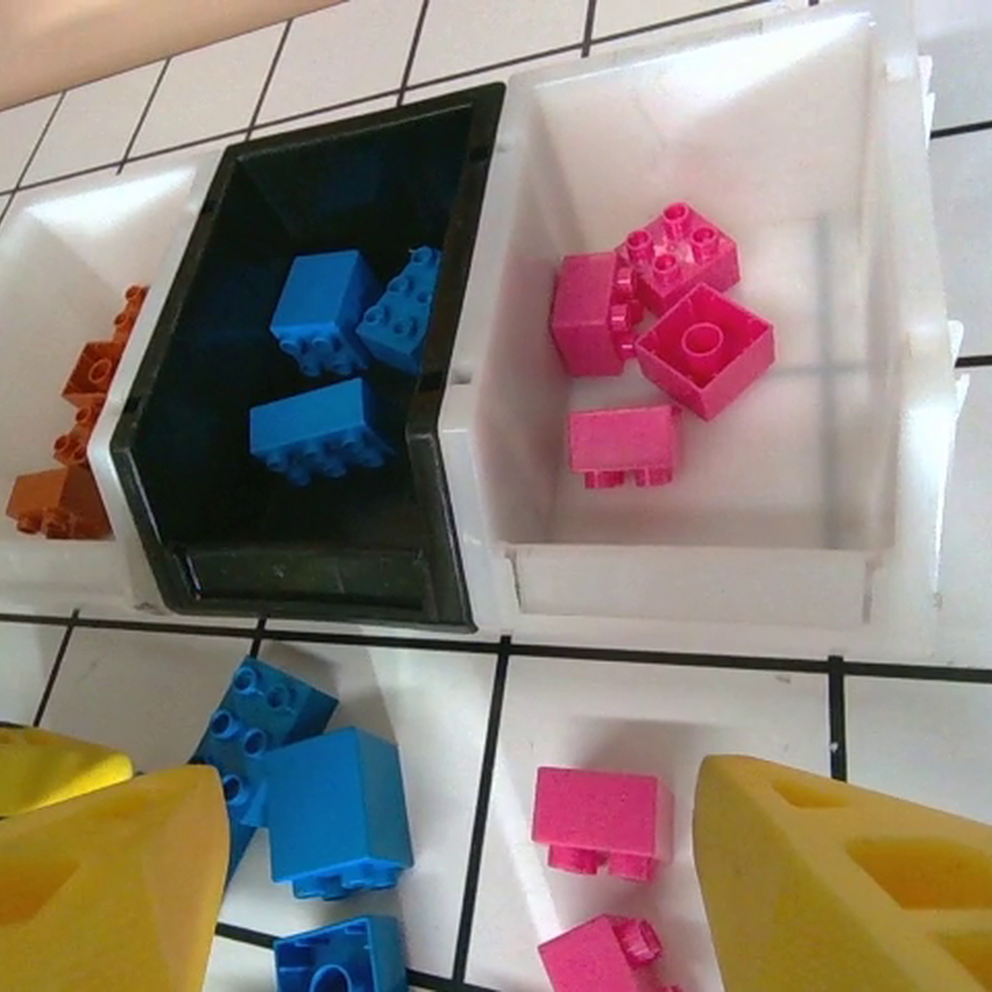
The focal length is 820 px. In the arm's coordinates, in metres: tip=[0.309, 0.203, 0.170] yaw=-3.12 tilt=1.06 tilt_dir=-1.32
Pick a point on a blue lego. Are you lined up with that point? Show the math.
Blue lego: pixel (339, 831)
Spot straight below the gripper: (679, 913)
Gap right in the image ~ -0.087 m
Gap up in the image ~ 0.022 m
Image right, in the arm's axes = (cos(yaw), sin(yaw)) = (cos(-3.12), sin(-3.12)) = (-1.000, -0.022)
Image up, in the arm's axes = (-sin(yaw), cos(yaw)) = (0.022, -1.000)
Move = gap right * image right + gap up * image up = -0.087 * (-1.000, -0.022) + 0.022 * (0.022, -1.000) = (0.087, -0.020) m
Target = tip + move = (0.309, 0.203) + (0.087, -0.020) = (0.396, 0.183) m
Distance to move = sqrt(0.087**2 + (-0.020)**2) = 0.089 m
Lined up (within 0.02 m)? 0.089 >= 0.02, so no
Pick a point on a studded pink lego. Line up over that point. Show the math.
Studded pink lego: pixel (596, 308)
Spot straight below the gripper: (679, 913)
Gap right in the image ~ 0.007 m (measured in the arm's xy plane; from this camera angle, the point appears left of the landing spot)
Gap up in the image ~ 0.180 m
Image right, in the arm's axes = (cos(yaw), sin(yaw)) = (cos(-3.12), sin(-3.12)) = (-1.000, -0.022)
Image up, in the arm's axes = (-sin(yaw), cos(yaw)) = (0.022, -1.000)
Move = gap right * image right + gap up * image up = 0.007 * (-1.000, -0.022) + 0.180 * (0.022, -1.000) = (-0.003, -0.180) m
Target = tip + move = (0.309, 0.203) + (-0.003, -0.180) = (0.306, 0.023) m
Distance to move = sqrt((-0.003)**2 + (-0.180)**2) = 0.180 m
Lined up before moving (within 0.02 m)? 0.180 >= 0.02, so no
